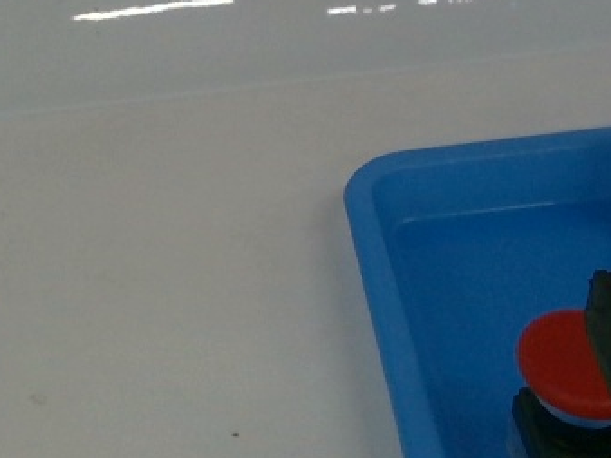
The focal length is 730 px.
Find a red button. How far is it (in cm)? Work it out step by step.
Position in the image: (555, 352)
Edges: (543, 316), (578, 417)
Span in pixels = √((578 - 543)² + (417 - 316)²) = 107 px
Real span ≈ 3.2 cm
Distance = focal length × real span / span in pixels = 730 × 3.2 / 107 = 21.8 cm
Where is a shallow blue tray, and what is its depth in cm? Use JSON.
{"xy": [478, 238], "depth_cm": 36.6}
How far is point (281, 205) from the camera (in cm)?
41.2
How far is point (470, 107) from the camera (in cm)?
46.9
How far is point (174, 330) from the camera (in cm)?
34.8
